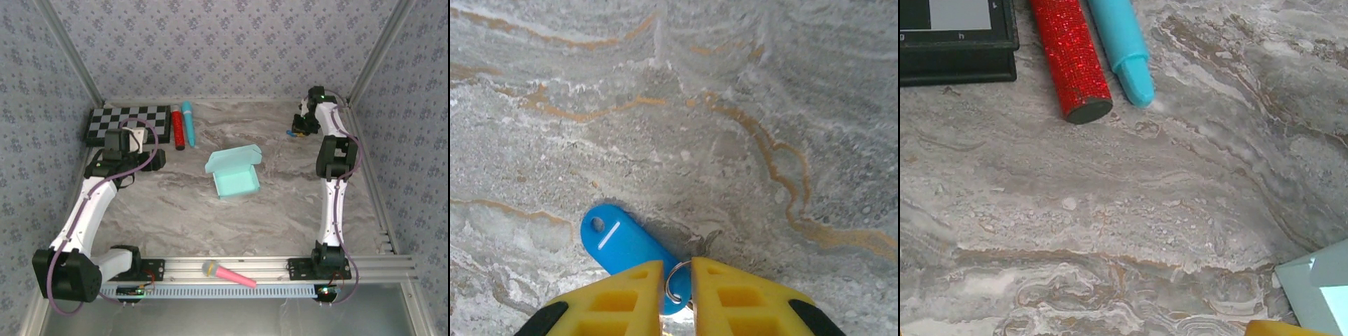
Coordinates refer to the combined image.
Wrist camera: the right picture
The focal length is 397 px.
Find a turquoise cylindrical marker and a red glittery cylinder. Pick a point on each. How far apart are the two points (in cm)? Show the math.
Turquoise cylindrical marker: at (1113, 25), depth ≈ 31.8 cm
Red glittery cylinder: at (1063, 36), depth ≈ 29.7 cm
Difference in the image plane ≈ 4.4 cm
Depth difference = 31.8 − 29.7 = 2.1 cm
Straight-line distance = √(difference in the image plane² + depth difference²) = √(4.4² + 2.1²) = 4.9 cm
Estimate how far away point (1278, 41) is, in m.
0.381
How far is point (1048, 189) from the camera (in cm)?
29.9
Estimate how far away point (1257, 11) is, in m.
0.387
